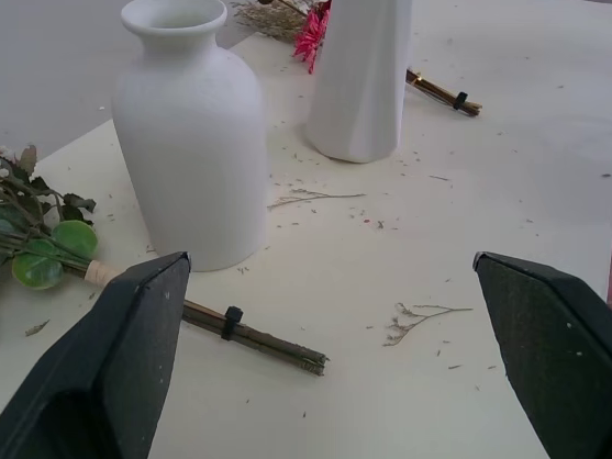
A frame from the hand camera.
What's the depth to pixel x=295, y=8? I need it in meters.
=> Looks like 0.468 m.
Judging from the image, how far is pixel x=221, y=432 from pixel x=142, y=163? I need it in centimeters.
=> Just about 13.2 cm.
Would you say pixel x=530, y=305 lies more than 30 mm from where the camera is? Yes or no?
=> yes
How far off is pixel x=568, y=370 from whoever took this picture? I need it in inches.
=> 2.8 in.
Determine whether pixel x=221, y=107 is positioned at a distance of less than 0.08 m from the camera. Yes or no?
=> no
